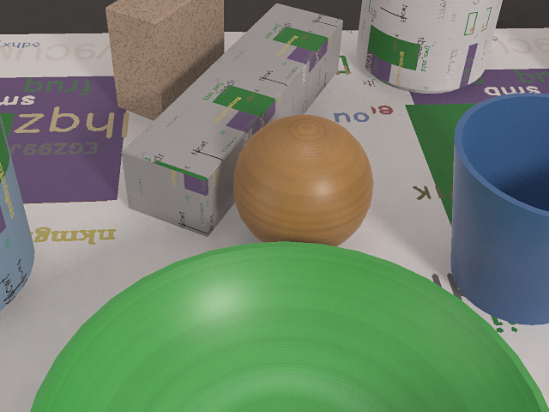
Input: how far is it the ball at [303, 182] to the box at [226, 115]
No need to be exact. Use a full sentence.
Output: From the ball at [303, 182] to the box at [226, 115] it is 83mm.
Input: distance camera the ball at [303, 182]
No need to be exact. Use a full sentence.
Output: The distance between the camera and the ball at [303, 182] comes out to 319mm.
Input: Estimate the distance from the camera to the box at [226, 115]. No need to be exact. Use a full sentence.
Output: From the viewpoint of this photo, the box at [226, 115] is 384mm away.
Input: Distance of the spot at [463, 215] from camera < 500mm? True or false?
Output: True.
